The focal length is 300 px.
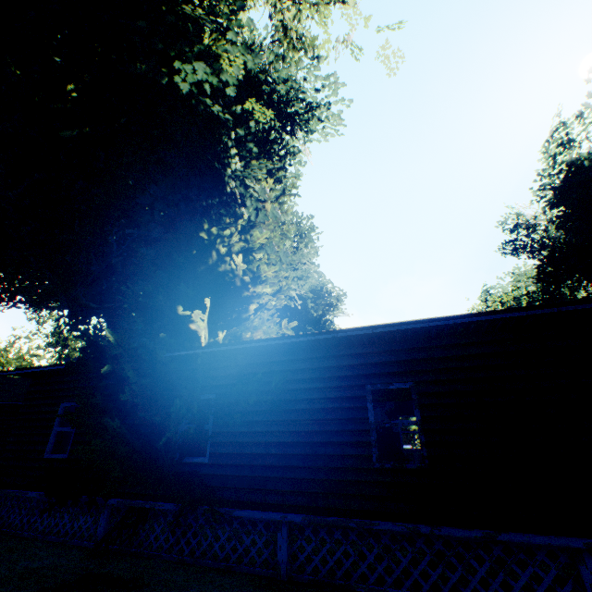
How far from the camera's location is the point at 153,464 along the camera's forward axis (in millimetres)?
7113

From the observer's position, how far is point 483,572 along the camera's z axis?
192 inches

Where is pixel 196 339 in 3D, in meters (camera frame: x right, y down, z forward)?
(-2.75, 1.22, 8.20)

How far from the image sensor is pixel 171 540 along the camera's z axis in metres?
6.86

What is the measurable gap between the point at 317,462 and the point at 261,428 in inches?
60.9

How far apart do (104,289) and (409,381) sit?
12.1 m

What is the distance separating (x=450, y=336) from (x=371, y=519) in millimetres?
3971

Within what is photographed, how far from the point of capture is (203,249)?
8867 mm

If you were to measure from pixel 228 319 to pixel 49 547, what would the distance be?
7.25 metres

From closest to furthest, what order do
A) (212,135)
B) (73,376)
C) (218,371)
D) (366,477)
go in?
1. (366,477)
2. (218,371)
3. (212,135)
4. (73,376)

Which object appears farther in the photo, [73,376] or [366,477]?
[73,376]

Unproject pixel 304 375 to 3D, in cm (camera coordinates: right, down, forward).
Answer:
(22, 194, 725)

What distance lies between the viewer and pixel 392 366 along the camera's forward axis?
21.7ft

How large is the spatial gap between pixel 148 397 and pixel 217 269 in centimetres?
404

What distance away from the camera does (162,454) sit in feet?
22.2

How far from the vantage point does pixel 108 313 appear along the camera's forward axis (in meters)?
12.2

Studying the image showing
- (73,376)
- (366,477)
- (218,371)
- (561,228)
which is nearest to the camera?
(366,477)

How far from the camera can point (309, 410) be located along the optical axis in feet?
22.5

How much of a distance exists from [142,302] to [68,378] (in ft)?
13.2

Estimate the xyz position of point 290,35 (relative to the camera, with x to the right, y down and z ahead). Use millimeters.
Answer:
(-145, -7436, 8453)

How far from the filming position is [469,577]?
4.92m

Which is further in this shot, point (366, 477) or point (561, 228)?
point (561, 228)

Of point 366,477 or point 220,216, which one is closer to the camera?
point 366,477
